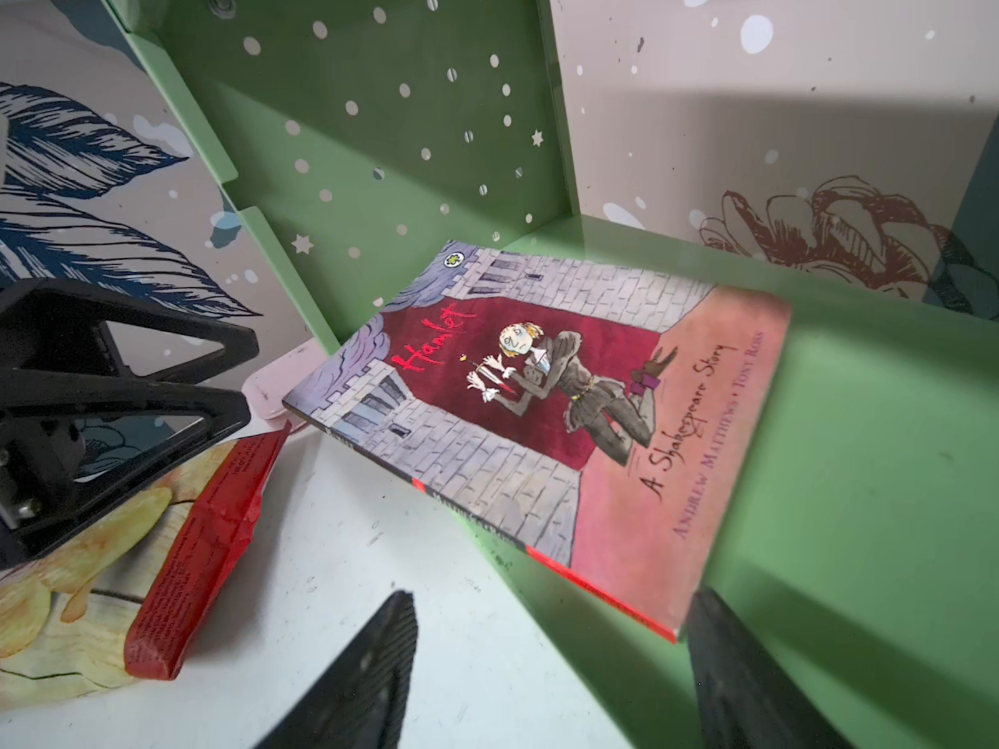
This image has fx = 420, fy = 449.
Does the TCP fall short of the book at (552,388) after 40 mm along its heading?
Yes
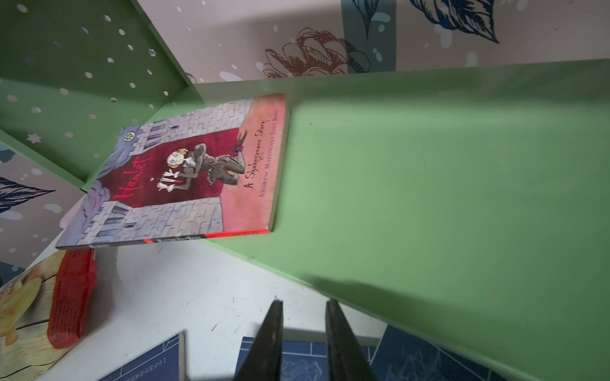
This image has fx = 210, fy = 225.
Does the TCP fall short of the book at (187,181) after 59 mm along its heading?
Yes
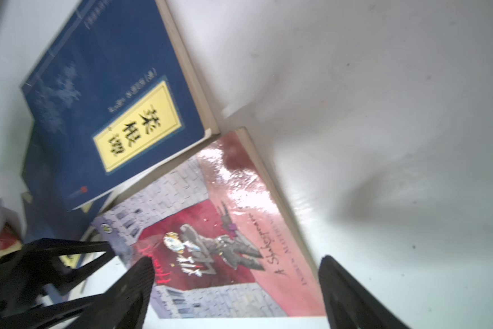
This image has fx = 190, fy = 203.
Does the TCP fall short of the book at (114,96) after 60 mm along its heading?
Yes
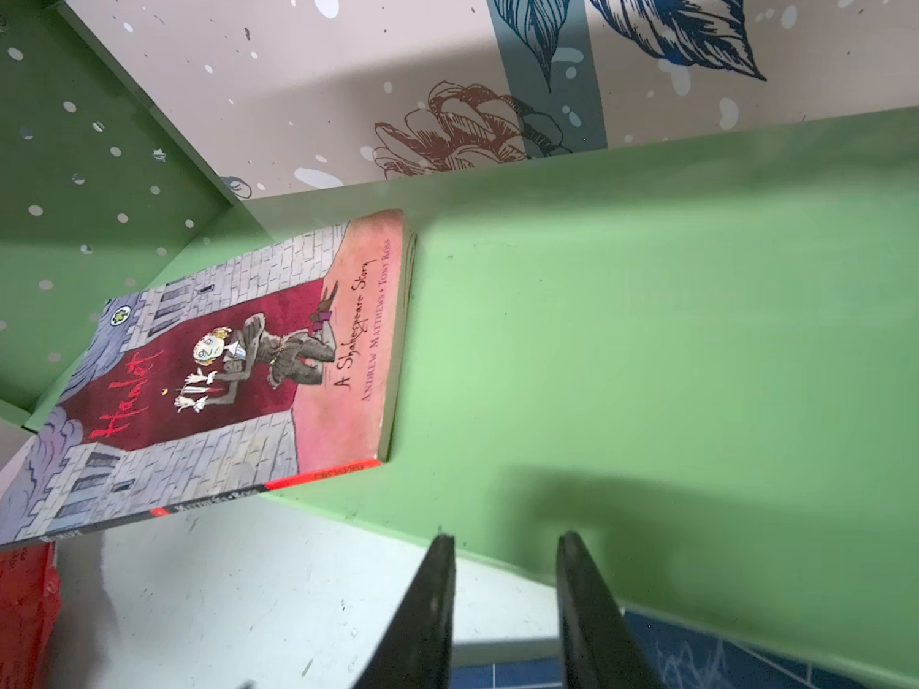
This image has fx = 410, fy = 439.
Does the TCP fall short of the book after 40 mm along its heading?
Yes
